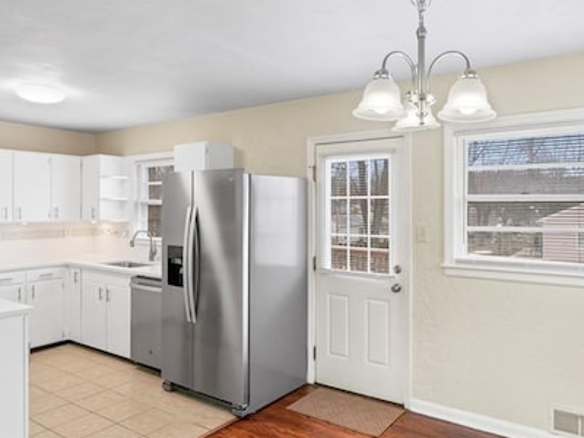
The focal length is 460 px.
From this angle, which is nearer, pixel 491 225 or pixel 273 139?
pixel 491 225

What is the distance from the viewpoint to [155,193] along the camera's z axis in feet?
17.8

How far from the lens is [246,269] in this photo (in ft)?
11.3

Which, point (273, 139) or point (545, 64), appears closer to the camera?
point (545, 64)

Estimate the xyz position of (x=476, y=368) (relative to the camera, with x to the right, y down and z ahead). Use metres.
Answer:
(1.25, 1.01, 3.13)

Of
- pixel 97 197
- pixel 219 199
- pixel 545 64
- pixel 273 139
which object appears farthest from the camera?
pixel 97 197

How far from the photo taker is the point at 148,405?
142 inches

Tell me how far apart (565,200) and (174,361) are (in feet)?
10.2

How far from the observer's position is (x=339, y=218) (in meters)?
3.89

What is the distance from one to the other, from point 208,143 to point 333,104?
1260 millimetres

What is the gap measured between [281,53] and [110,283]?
3133mm

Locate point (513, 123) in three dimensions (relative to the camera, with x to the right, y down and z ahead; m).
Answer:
(1.44, -0.62, 2.92)

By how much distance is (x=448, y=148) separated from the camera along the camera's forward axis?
3.18 meters

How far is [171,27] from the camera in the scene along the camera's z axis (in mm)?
2414

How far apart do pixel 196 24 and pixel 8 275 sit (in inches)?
142

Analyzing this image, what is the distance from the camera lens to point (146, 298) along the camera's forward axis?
4304 millimetres

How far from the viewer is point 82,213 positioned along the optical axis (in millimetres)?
5572

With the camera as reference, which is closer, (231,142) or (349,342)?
(349,342)

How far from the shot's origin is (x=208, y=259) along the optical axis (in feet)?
11.7

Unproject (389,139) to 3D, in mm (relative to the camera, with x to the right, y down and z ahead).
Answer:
(750, -617, 3514)

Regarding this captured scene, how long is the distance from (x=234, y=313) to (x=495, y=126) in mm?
2240

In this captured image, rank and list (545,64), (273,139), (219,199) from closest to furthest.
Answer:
(545,64)
(219,199)
(273,139)

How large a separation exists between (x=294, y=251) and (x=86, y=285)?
8.30ft
